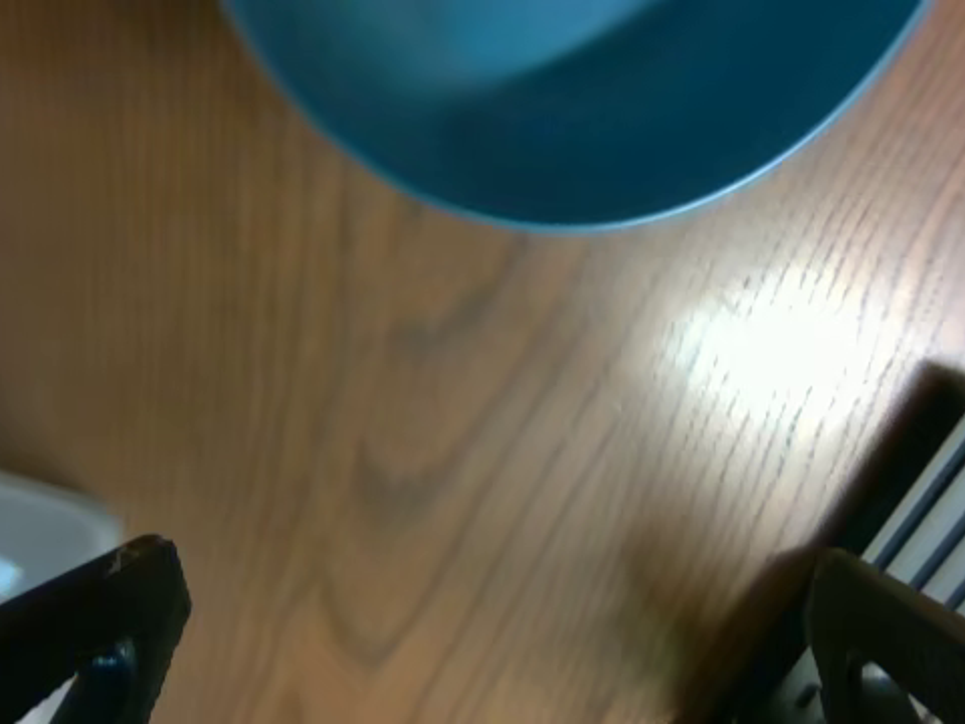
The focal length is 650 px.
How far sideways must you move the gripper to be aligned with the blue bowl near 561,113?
0.9 inches right
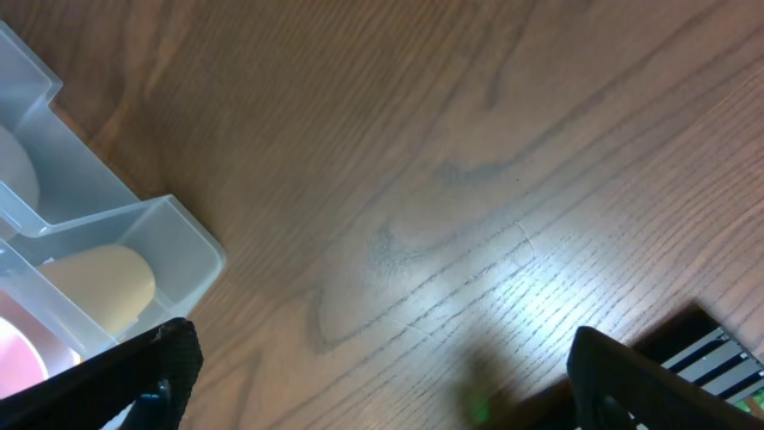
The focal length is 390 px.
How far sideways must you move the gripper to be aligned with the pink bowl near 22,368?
7.5 inches left
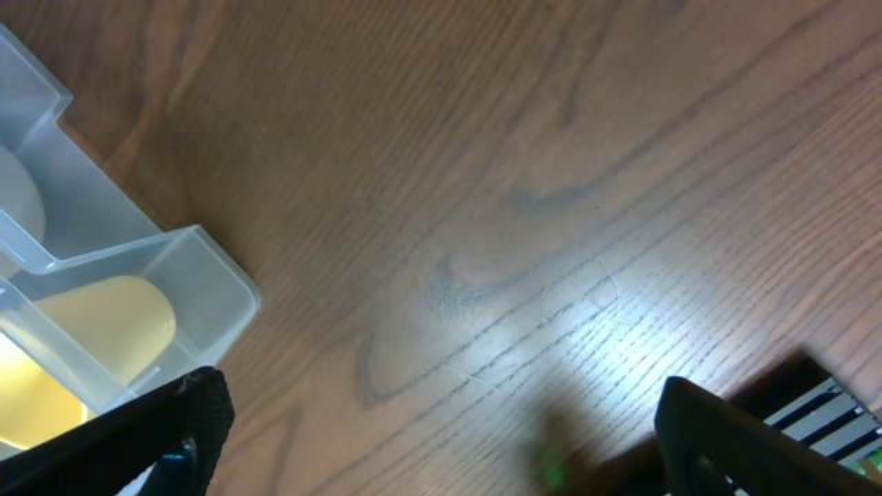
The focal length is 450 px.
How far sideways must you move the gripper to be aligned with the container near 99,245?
8.9 inches left
